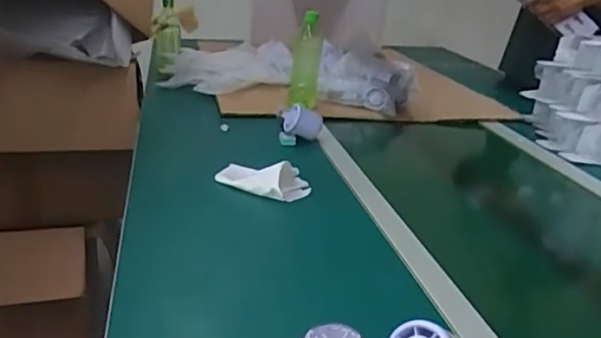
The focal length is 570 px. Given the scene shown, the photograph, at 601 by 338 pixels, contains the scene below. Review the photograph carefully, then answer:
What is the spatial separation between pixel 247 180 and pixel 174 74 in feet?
2.585

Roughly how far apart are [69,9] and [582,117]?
1.056 meters

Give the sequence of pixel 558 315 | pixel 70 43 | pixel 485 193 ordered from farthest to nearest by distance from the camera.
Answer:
pixel 558 315 > pixel 485 193 > pixel 70 43

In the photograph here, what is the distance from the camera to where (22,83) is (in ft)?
3.753

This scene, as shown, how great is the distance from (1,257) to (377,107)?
956mm

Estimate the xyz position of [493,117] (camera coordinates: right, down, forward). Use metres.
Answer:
(0.471, -0.126, 1.428)

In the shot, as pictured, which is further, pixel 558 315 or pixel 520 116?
pixel 558 315

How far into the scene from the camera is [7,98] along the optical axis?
1.141m

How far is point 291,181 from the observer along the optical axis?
89.4cm

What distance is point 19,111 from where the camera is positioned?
1.168m

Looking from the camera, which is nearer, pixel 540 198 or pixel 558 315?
pixel 540 198

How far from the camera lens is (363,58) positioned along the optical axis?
4.537 feet

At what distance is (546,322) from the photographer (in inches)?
77.04

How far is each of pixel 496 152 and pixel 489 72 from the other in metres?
0.451

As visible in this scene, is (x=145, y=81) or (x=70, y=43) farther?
(x=145, y=81)

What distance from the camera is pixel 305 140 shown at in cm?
111.2

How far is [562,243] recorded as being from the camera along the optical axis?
4.911 feet

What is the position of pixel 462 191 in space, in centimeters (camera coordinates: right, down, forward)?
(47.7, 6.8, 171.4)

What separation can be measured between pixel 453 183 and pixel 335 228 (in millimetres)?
863

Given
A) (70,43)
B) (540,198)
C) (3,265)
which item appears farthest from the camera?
(540,198)

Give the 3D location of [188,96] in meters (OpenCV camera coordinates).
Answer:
(-0.282, -0.182, 1.422)

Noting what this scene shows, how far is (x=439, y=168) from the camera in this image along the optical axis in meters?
1.595

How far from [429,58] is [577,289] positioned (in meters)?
0.923
